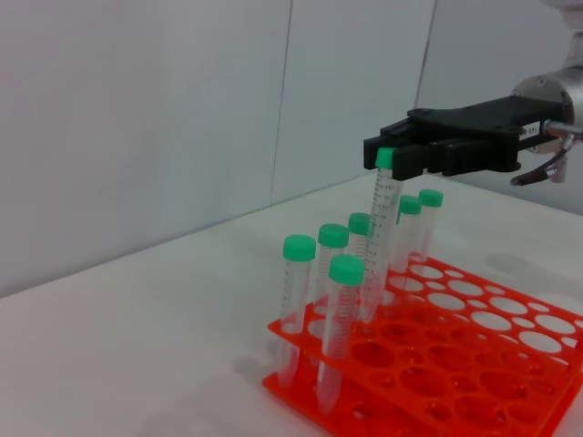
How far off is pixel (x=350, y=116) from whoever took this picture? 82.5 centimeters
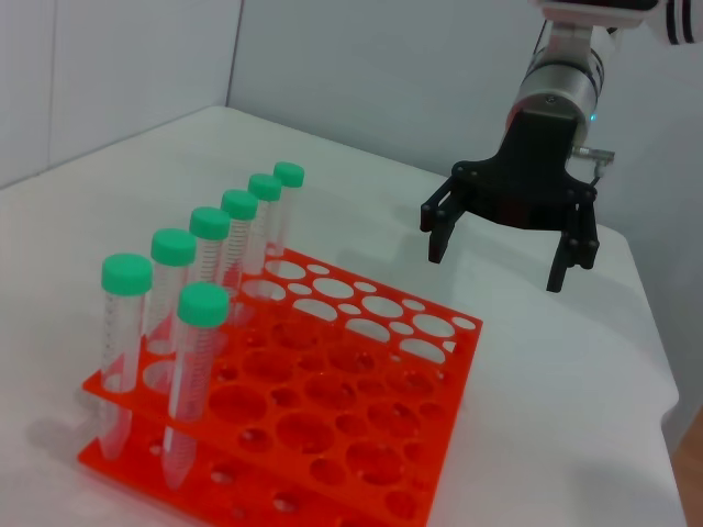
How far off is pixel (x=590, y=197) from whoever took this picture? 48.6 centimeters
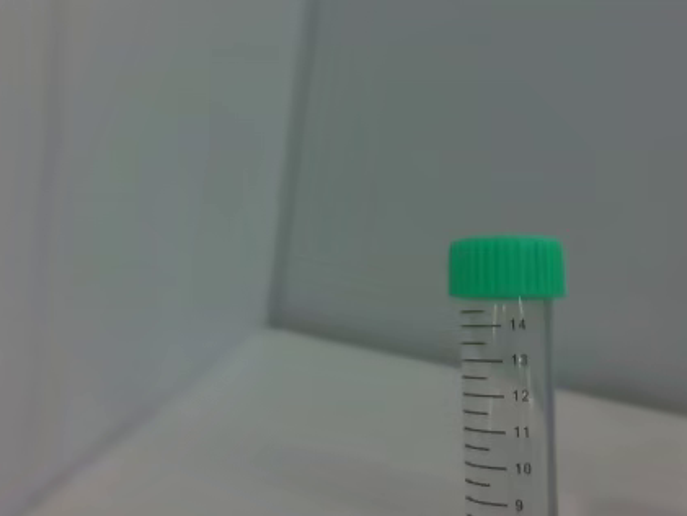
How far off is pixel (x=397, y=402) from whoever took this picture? 79.8 centimeters
